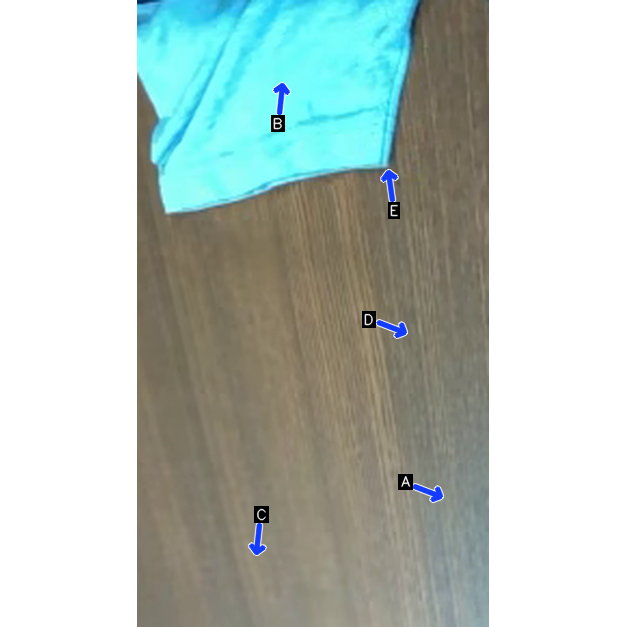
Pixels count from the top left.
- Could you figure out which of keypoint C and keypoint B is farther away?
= keypoint C
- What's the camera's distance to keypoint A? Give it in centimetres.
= 32
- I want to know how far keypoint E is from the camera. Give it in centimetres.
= 28
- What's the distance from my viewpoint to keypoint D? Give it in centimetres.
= 30
